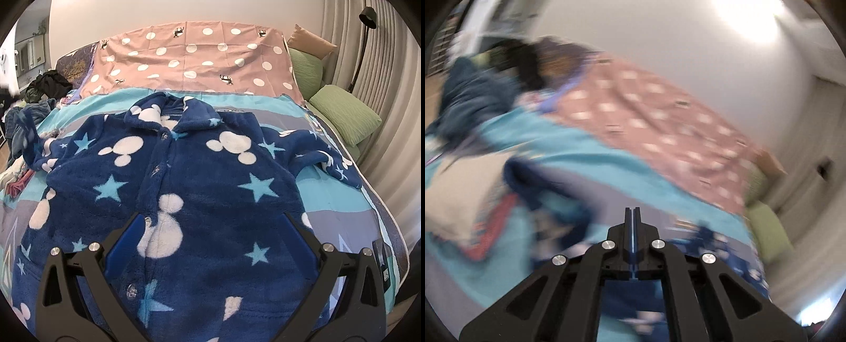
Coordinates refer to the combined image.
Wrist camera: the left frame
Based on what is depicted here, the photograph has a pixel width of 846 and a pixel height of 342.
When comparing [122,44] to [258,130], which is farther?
[122,44]

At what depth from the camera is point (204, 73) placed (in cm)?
76.7

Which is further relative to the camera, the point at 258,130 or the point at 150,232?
the point at 258,130

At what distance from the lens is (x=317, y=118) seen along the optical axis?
2.164 feet

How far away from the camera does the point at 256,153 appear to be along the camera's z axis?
10.36 inches

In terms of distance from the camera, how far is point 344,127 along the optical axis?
2.136ft

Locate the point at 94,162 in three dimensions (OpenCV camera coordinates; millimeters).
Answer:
(-197, -6, 221)

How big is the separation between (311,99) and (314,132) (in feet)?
2.381

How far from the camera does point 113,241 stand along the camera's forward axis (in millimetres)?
70

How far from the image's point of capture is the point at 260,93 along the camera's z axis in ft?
2.508

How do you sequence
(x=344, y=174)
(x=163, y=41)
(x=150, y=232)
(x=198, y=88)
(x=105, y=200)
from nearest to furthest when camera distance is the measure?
1. (x=150, y=232)
2. (x=105, y=200)
3. (x=344, y=174)
4. (x=198, y=88)
5. (x=163, y=41)

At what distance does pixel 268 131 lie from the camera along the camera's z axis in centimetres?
32.6

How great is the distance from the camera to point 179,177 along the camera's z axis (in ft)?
0.705

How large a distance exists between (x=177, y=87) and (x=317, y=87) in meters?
1.075

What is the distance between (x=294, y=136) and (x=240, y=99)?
445 millimetres

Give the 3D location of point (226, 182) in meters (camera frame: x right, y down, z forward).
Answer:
(0.020, 0.022, 0.217)

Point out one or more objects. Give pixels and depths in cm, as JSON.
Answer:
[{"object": "bed cover", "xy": [342, 194], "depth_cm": 27.5}]

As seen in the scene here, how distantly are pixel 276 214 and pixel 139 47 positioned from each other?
3.920ft
